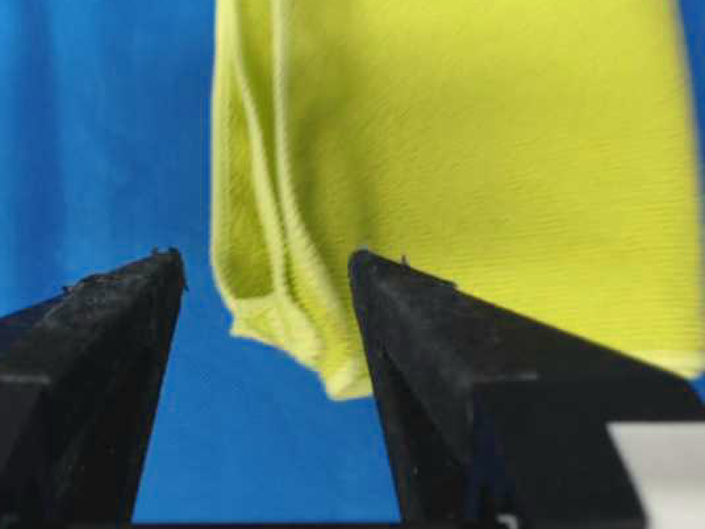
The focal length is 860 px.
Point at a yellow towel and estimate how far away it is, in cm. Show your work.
Pixel: (451, 91)
Endpoints: (214, 156), (693, 140)
Apparent size = √((693 − 214)² + (156 − 140)²) = 479 px
True size ≈ 15.1 cm
Distance from the camera = focal length × true size / apparent size = 860 × 15.1 / 479 = 27.1 cm
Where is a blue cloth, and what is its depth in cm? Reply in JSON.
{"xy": [40, 40], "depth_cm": 29.0}
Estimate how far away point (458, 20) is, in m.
0.274
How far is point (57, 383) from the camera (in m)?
0.094
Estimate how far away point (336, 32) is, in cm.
26.9
